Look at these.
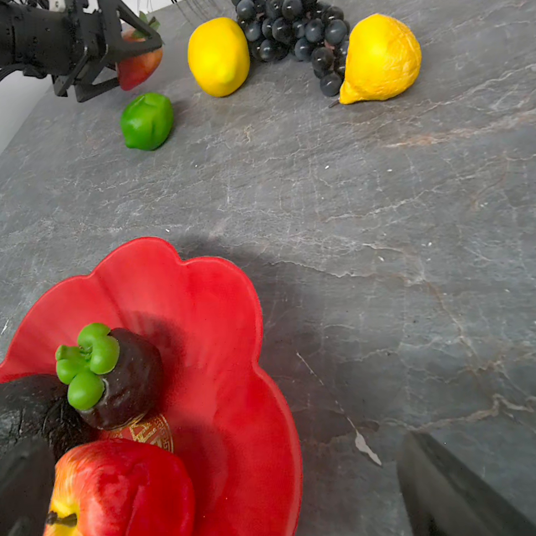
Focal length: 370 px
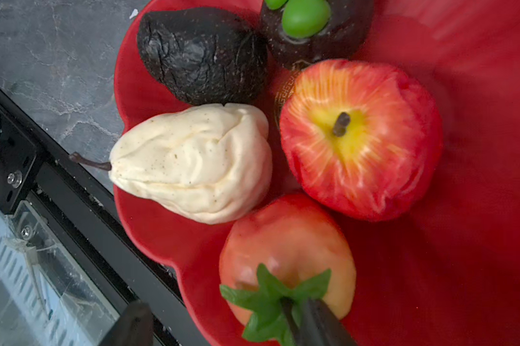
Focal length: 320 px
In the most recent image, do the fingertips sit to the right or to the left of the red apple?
left
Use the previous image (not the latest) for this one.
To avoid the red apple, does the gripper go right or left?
right
